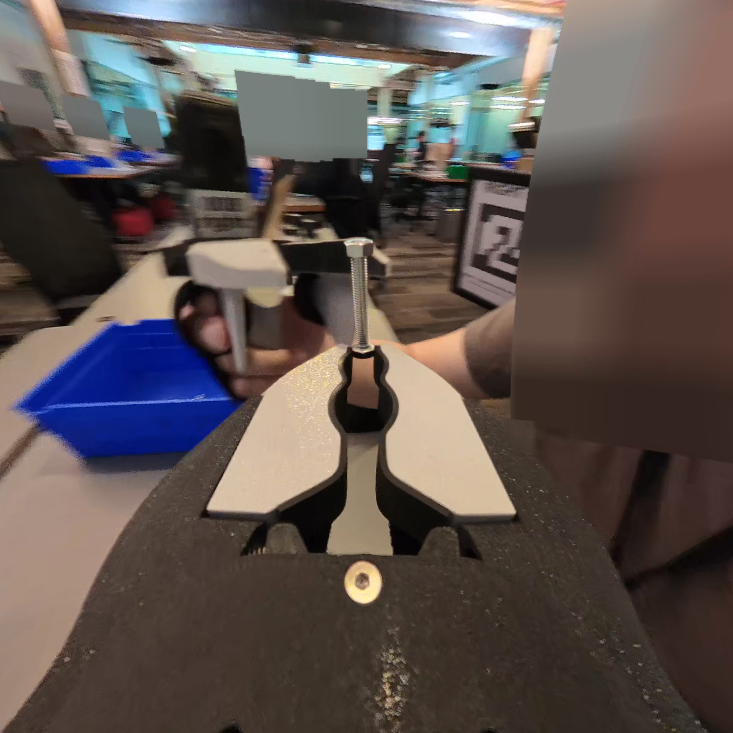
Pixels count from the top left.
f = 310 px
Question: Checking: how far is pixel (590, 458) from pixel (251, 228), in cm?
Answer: In the real scene, pixel (590, 458) and pixel (251, 228) are separated by 37.9 cm, point to point.

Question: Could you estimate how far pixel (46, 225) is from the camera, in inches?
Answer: Pixel (46, 225) is at a depth of 42.6 in.

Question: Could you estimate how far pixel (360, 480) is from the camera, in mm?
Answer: Pixel (360, 480) has a depth from the camera of 393 mm.

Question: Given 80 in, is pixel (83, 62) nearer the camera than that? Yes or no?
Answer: no

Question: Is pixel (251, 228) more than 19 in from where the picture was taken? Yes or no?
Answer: no

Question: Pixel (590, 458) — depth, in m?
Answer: Relative to the camera, pixel (590, 458) sits at a depth of 0.313 m.

